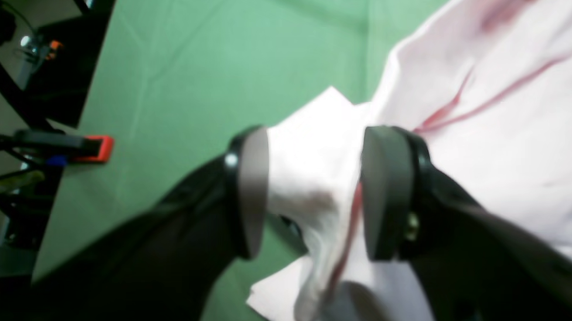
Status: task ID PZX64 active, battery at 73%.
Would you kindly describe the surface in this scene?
It is a plain, flat green surface.
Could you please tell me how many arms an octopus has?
An octopus has eight arms.
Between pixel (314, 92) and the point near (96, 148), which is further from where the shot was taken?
the point near (96, 148)
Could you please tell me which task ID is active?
PZX64
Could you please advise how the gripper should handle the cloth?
Please pinch a loose fold gently and lift it slowly so that it doesn't snag or slip.
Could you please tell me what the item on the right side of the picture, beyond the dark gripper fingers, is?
A crumpled piece of white fabric.
